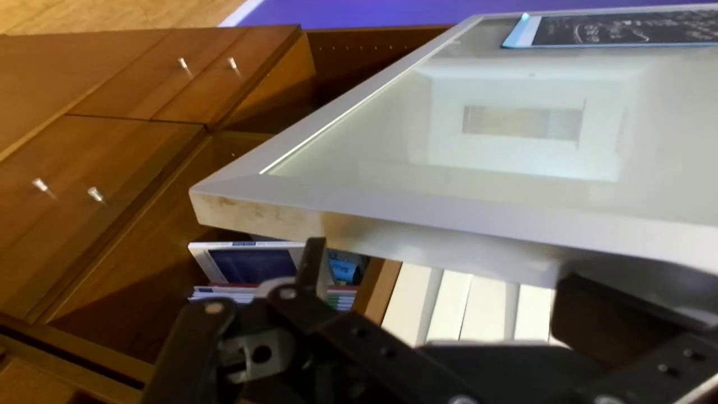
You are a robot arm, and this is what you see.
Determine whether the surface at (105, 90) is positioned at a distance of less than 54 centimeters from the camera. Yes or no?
no
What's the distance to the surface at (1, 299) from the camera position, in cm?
Looks like 46.6 centimeters.
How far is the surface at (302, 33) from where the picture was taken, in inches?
The camera is 32.4 inches from the surface at (302, 33).
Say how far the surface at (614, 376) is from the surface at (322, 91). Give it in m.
They're about 0.881 meters apart.
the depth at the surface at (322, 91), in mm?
Approximately 901 millimeters.
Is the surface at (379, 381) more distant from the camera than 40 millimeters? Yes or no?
yes
